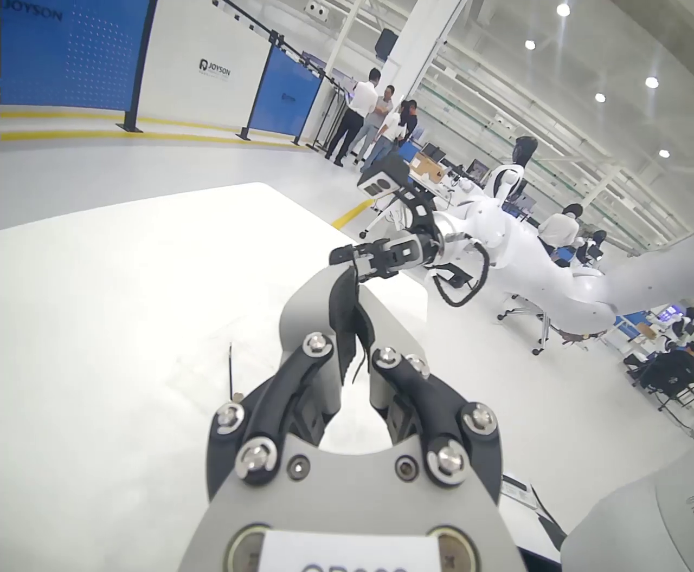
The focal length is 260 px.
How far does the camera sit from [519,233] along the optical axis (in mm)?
381

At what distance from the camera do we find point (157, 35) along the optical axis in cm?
164.3

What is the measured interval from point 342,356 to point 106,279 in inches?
14.15

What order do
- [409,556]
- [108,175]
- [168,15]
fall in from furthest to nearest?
[168,15] > [108,175] > [409,556]

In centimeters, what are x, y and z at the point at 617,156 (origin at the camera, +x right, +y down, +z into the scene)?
(456.0, -223.1, 405.4)

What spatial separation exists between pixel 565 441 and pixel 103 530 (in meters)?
2.354

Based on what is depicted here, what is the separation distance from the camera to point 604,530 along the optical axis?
0.281m

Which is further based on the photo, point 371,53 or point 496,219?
point 371,53

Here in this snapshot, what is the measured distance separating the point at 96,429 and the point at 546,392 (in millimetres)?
2646

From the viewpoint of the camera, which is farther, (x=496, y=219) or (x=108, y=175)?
(x=108, y=175)

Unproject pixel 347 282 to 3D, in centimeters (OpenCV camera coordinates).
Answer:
(-0.2, -0.2, 11.7)

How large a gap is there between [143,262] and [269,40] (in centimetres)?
338.6

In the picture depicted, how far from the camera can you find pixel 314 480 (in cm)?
5.7

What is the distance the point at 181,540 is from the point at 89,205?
161.0 cm

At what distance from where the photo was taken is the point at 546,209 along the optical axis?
473.0 cm

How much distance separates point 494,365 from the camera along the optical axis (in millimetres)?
1953

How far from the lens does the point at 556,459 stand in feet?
4.814

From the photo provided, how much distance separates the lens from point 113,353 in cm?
25.1

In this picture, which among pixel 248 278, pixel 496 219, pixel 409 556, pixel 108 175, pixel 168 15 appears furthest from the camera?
pixel 168 15

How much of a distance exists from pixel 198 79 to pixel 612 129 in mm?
6074

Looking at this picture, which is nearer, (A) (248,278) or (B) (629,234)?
(A) (248,278)

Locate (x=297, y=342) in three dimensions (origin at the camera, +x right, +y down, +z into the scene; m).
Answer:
(-0.020, 0.021, 0.097)

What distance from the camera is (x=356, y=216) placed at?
3.018 metres
